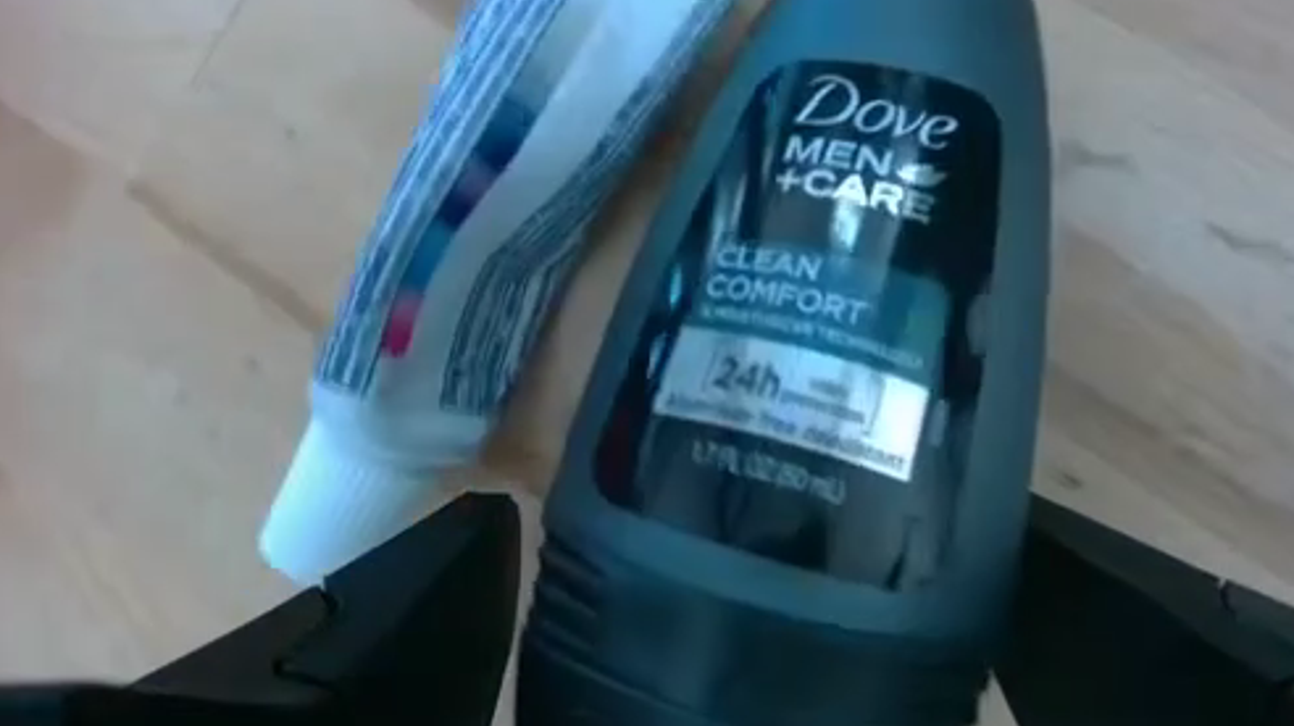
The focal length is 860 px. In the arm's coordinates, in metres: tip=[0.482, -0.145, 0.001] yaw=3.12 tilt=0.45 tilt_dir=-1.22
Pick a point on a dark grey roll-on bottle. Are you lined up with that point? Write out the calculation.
Dark grey roll-on bottle: pixel (821, 348)
Where the gripper would land: (735, 504)
Gap right in the image ≈ 0.011 m
Gap up in the image ≈ 0.017 m
Image right, in the arm's axes = (cos(yaw), sin(yaw)) = (cos(3.12), sin(3.12)) = (-1.000, 0.022)
Image up, in the arm's axes = (-sin(yaw), cos(yaw)) = (-0.022, -1.000)
Move = gap right × image right + gap up × image up = 0.011 × (-1.000, 0.022) + 0.017 × (-0.022, -1.000) = (-0.011, -0.017) m
Target = tip + move = (0.482, -0.145) + (-0.011, -0.017) = (0.471, -0.162) m
Length of the move = √((-0.011)² + (-0.017)²) = 0.02025 m
Lined up (within 0.02 m)? 0.02025 ≥ 0.02, so no
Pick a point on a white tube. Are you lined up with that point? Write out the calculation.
White tube: pixel (522, 190)
Where the gripper would land: (735, 504)
Gap right in the image ≈ -0.022 m
Gap up in the image ≈ 0.037 m
Image right, in the arm's axes = (cos(yaw), sin(yaw)) = (cos(3.12), sin(3.12)) = (-1.000, 0.022)
Image up, in the arm's axes = (-sin(yaw), cos(yaw)) = (-0.022, -1.000)
Move = gap right × image right + gap up × image up = -0.022 × (-1.000, 0.022) + 0.037 × (-0.022, -1.000) = (0.021, -0.037) m
Target = tip + move = (0.482, -0.145) + (0.021, -0.037) = (0.503, -0.182) m
Length of the move = √(0.021² + (-0.037)²) = 0.043 m
Lined up (within 0.02 m)? 0.043 ≥ 0.02, so no
